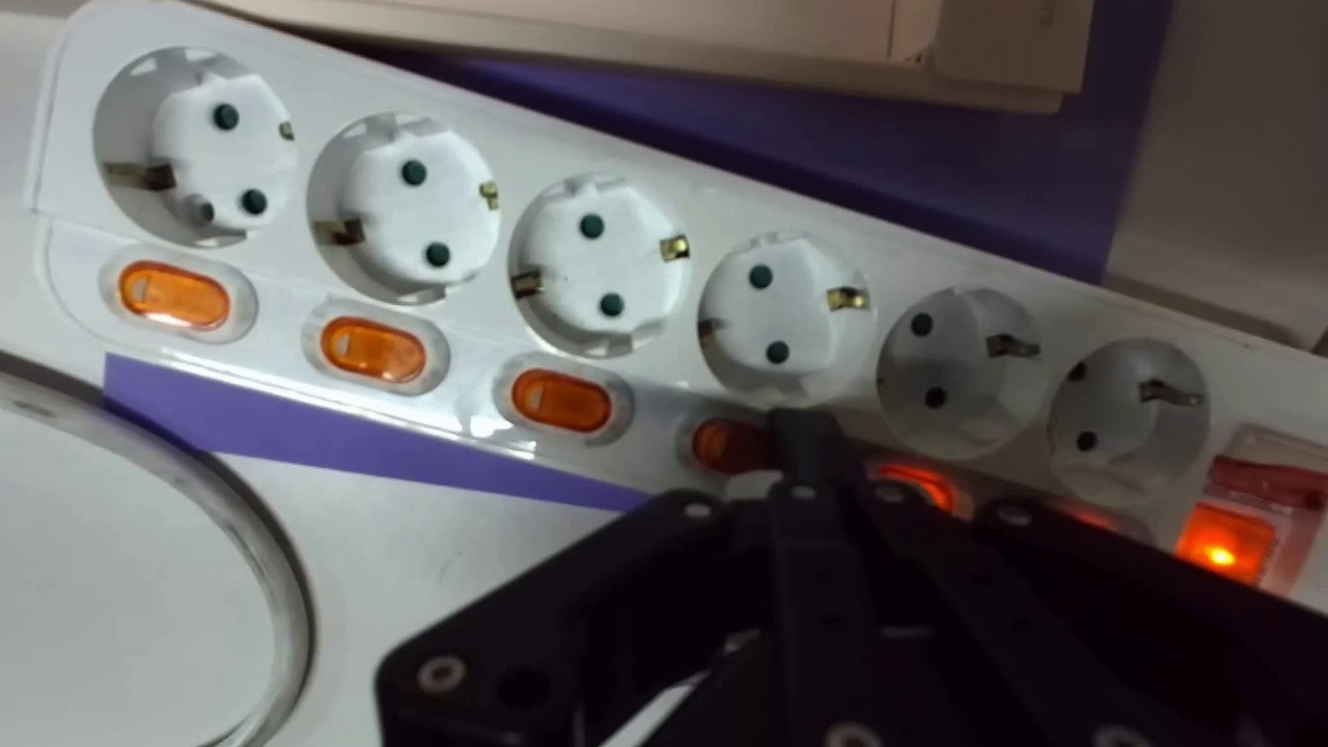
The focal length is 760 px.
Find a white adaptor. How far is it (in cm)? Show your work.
Position in the image: (403, 190)
Edge pixels: (404, 114), (404, 302)
Size in pixels = 302 - 114 = 188 px
True size ~ 4.0 cm
Depth = focal length * true size / size in pixels = 760 * 4.0 / 188 = 16.2 cm
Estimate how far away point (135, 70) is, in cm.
15.3
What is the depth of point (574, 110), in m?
0.192
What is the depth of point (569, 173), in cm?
15.9
